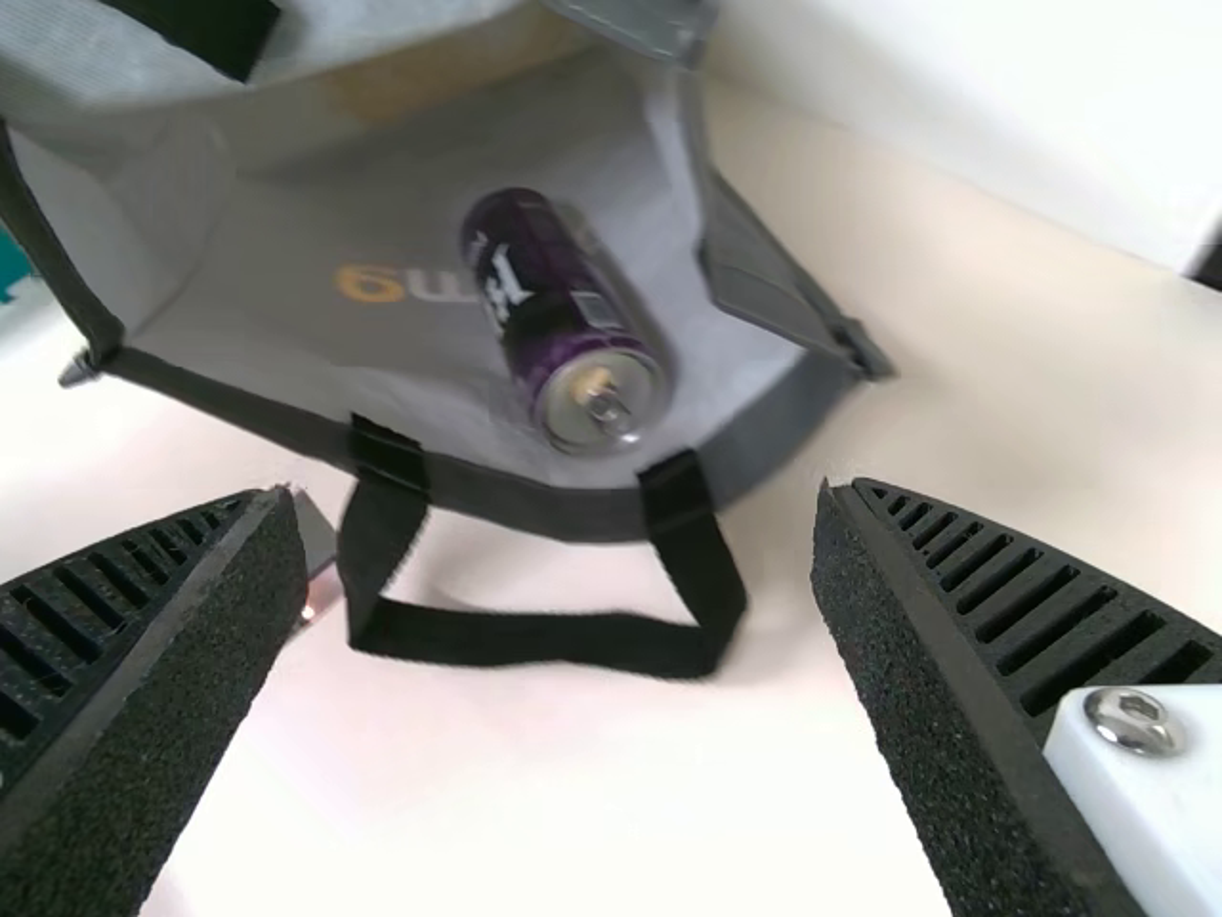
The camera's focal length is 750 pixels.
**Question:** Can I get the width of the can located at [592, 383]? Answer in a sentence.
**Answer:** In reality, the can located at [592, 383] is 2.1 in wide.

